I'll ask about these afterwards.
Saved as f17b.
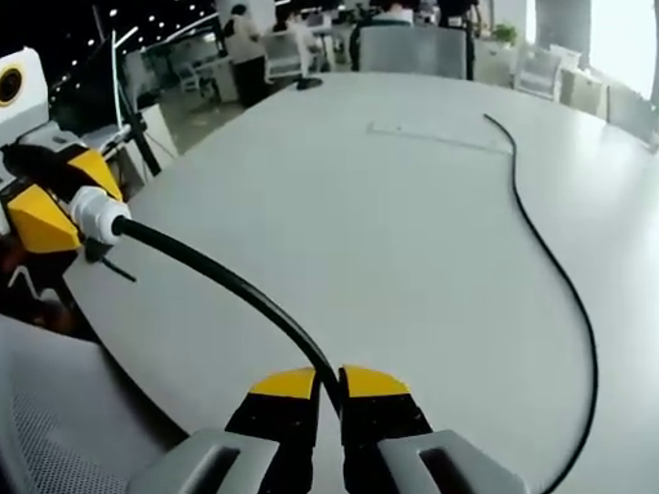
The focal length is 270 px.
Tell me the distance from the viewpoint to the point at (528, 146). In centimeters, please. 43.8 centimetres
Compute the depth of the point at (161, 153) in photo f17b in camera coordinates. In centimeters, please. 158.1 centimetres
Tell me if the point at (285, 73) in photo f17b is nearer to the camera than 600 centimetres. Yes
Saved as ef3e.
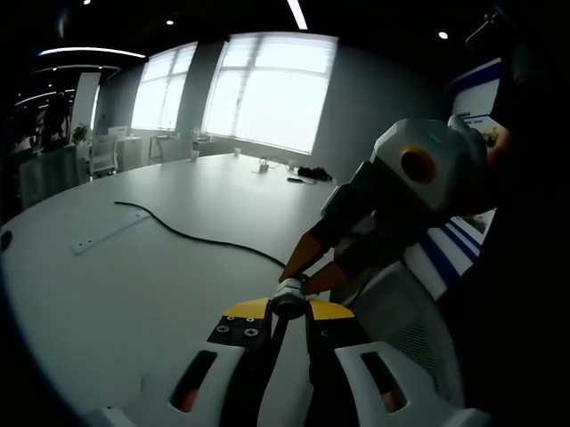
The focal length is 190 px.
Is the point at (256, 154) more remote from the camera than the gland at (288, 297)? Yes
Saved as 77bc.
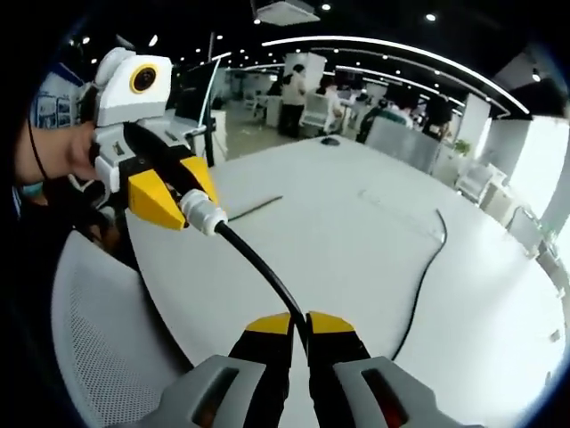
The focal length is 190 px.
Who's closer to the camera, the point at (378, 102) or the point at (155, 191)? The point at (155, 191)
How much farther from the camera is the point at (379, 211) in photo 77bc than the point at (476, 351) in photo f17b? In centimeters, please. 28.6 centimetres
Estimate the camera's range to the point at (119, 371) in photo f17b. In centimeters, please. 24.3 centimetres
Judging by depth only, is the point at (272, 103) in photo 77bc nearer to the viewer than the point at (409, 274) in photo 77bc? No
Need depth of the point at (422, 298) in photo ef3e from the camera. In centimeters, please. 20.6 centimetres
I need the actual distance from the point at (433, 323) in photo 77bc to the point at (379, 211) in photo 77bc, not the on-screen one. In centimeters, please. 33.6 centimetres
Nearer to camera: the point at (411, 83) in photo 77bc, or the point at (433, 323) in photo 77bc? The point at (433, 323) in photo 77bc
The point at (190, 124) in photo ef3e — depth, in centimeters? 275.2 centimetres
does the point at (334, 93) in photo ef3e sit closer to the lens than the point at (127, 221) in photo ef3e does No
